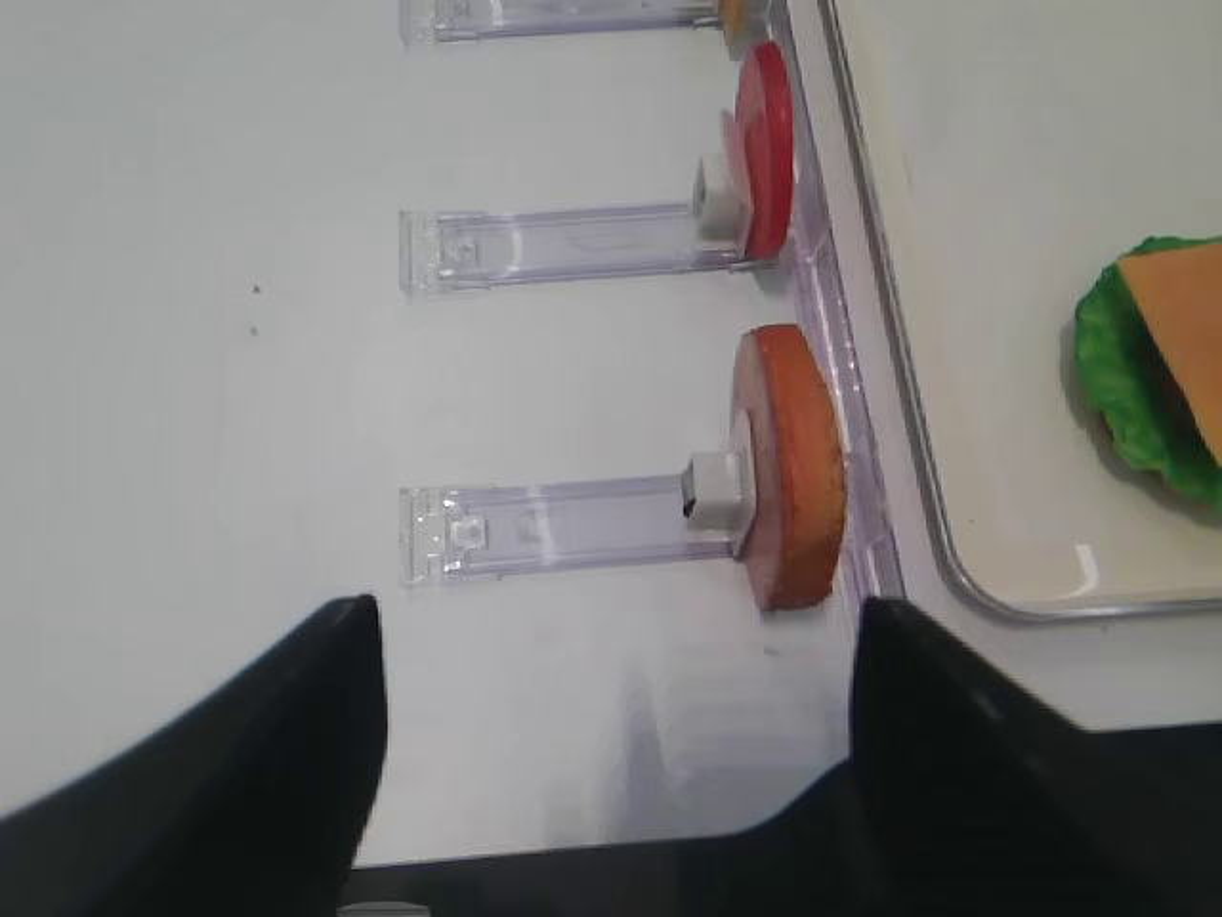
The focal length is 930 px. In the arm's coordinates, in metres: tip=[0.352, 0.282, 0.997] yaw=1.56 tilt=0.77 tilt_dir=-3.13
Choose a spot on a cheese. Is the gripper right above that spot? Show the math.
Cheese: at (1173, 285)
Spot straight below the gripper: (629, 745)
Gap right in the picture ≈ 0.202 m
Gap up in the picture ≈ 0.155 m
Picture right, in the arm's axes = (cos(yaw), sin(yaw)) = (cos(1.56), sin(1.56)) = (0.011, 1.000)
Picture up, in the arm's axes = (-sin(yaw), cos(yaw)) = (-1.000, 0.011)
Move = gap right × picture right + gap up × picture up = 0.202 × (0.011, 1.000) + 0.155 × (-1.000, 0.011) = (-0.153, 0.204) m
New position = tip + move = (0.352, 0.282) + (-0.153, 0.204) = (0.199, 0.486) m
Length of the move = √((-0.153)² + 0.204²) = 0.255 m
Lined up (within 0.02 m)? 0.255 ≥ 0.02, so no
